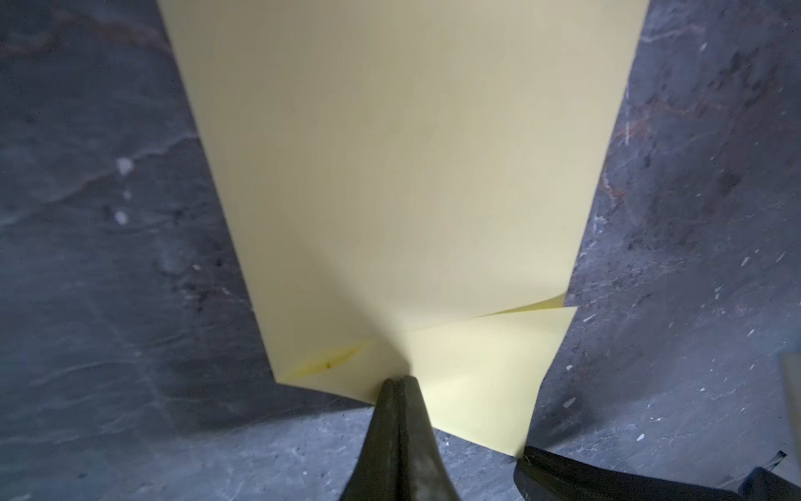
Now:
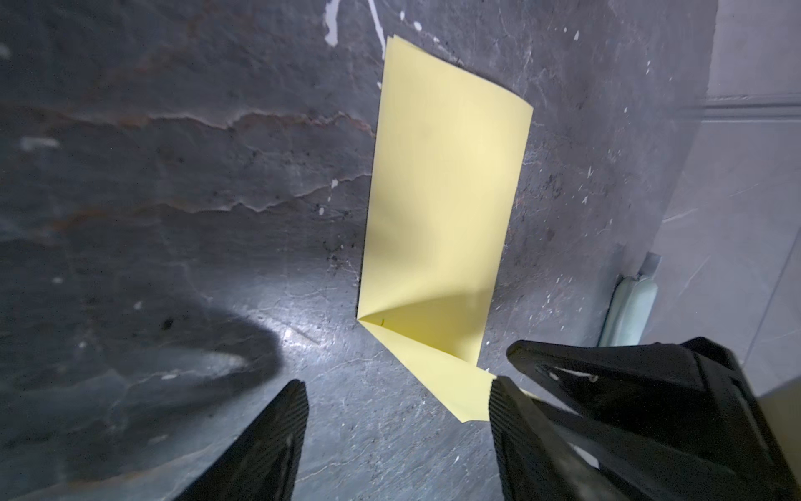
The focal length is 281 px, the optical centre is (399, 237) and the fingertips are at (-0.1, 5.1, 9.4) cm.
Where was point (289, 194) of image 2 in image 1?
[33, 199]
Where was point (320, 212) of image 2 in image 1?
[119, 220]
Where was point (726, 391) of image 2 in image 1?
out of view
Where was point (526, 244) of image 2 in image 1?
[658, 208]
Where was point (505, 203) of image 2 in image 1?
[591, 139]
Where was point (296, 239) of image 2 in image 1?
[92, 268]
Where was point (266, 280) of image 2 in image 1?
[71, 330]
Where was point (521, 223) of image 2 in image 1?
[641, 172]
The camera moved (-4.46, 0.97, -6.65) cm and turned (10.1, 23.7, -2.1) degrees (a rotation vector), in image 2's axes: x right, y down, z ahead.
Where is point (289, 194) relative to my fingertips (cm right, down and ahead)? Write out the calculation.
In image 1: (33, 199)
Lens distortion: small
Corrected for the turn = (33, 199) rotated by (-10.1, -23.7, 2.1) degrees = (-699, 194)
Shift in x = -699 - 289 = -988 px
Pixels from centre = -699 - 399 = -1098 px
Depth = (focal length * move right - pixels from centre * move ahead) / shift = (281 * (-4.46) - (-1098) * (-6.65)) / (-988) = (-1253.26 - 7301.7) / (-988) = -8554.96 / (-988) = 8.7 cm
Right of the camera = (x - centre x) * depth / focal length = (289 - 399) * 8.7 / 281 = -3.4 cm
Down from the camera = (y - centre y) * depth / focal length = (194 - 237) * 8.7 / 281 = -1.3 cm
Offset = (right, down, depth) - fingertips = (-3.4, -1.3, 8.7) - (-0.1, 5.1, 9.4) = (-3.3, -6.4, -0.7) cm
Between the fingers? no
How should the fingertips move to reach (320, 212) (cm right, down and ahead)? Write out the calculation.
In image 1: (119, 220)
Lens distortion: small
Corrected for the turn = (119, 220) rotated by (-10.1, -23.7, 2.1) degrees = (-317, 255)
Shift in x = -317 - 320 = -637 px
Pixels from centre = -317 - 399 = -716 px
Depth = (focal length * move right - pixels from centre * move ahead) / shift = (281 * (-4.46) - (-716) * (-6.65)) / (-637) = (-1253.26 - 4761.4) / (-637) = -6014.66 / (-637) = 9.4 cm
Right of the camera = (x - centre x) * depth / focal length = (320 - 399) * 9.4 / 281 = -2.6 cm
Down from the camera = (y - centre y) * depth / focal length = (212 - 237) * 9.4 / 281 = -0.8 cm
Offset = (right, down, depth) - fingertips = (-2.6, -0.8, 9.4) - (-0.1, 5.1, 9.4) = (-2.5, -5.9, 0.0) cm
Between the fingers? no
